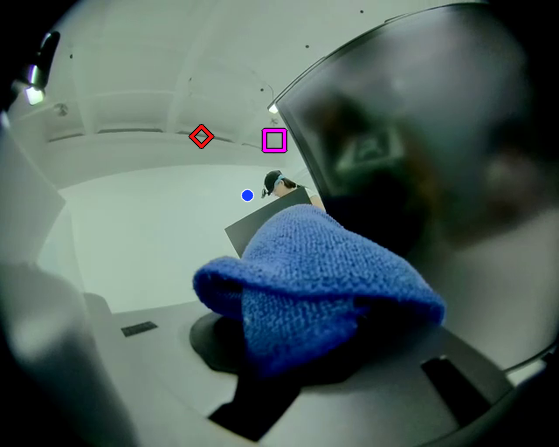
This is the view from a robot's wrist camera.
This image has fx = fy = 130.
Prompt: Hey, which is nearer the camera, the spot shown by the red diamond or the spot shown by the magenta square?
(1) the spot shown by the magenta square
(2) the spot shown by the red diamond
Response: 2

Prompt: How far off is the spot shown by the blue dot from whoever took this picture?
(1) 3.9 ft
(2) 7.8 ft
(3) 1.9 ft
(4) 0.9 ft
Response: 2

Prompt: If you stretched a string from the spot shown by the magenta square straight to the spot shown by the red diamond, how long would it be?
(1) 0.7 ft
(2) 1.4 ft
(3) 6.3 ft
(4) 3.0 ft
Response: 3

